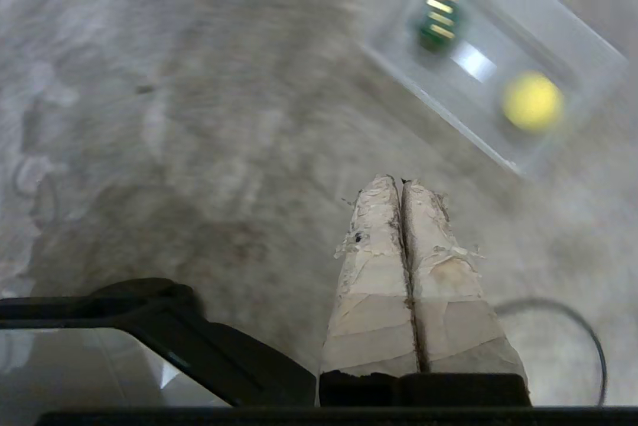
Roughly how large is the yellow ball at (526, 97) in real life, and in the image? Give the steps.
Physical span: about 7.3 cm
Edge pixels: (511, 82), (552, 123)
Span in the image = sqrt((552 - 511)^2 + (123 - 82)^2) = 58 px
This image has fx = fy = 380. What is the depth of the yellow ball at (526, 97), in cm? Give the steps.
Distance from the camera = focal length * physical span / span in the image = 380 * 7.3 / 58 = 47.8 cm
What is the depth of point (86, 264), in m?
0.559
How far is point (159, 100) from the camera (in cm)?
53.3
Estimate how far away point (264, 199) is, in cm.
53.9
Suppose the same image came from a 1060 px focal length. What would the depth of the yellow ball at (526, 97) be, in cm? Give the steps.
Distance from the camera = focal length * physical span / span in the image = 1060 * 7.3 / 58 = 133.4 cm
